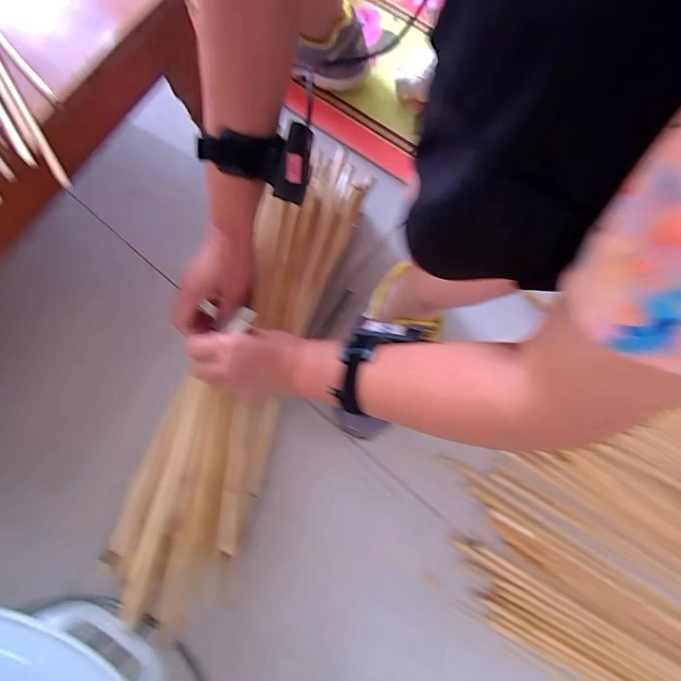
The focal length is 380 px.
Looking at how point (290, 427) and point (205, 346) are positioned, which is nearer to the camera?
point (205, 346)

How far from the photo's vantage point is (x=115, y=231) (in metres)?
0.621

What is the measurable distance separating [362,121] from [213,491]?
574mm

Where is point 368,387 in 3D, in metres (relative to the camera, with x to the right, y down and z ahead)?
(0.024, 0.039, 0.324)

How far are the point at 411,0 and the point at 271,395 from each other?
2.465 feet

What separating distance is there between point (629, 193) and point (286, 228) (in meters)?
0.401

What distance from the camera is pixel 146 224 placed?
0.668 metres

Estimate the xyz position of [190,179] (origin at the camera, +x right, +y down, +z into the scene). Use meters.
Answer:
(-0.284, -0.304, 0.723)

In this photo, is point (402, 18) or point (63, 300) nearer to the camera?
point (63, 300)

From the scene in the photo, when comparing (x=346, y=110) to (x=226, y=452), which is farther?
(x=346, y=110)

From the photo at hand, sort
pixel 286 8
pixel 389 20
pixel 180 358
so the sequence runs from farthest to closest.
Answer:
pixel 180 358, pixel 389 20, pixel 286 8

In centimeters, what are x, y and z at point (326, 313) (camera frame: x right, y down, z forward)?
(-2.0, -3.9, 54.7)

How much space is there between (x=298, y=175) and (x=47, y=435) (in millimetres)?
630

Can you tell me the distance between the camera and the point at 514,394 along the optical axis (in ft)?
0.767

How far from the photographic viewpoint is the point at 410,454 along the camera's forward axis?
51.0 cm

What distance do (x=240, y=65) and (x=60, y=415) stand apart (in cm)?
65.6

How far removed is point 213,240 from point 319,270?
14.8cm

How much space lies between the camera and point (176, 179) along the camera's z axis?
0.702 m

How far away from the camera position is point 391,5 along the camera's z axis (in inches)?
26.87

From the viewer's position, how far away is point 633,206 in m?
0.115

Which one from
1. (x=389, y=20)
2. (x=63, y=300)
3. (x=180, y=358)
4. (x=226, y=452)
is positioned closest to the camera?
(x=226, y=452)

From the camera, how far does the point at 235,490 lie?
41.7cm

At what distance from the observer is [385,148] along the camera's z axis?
635mm
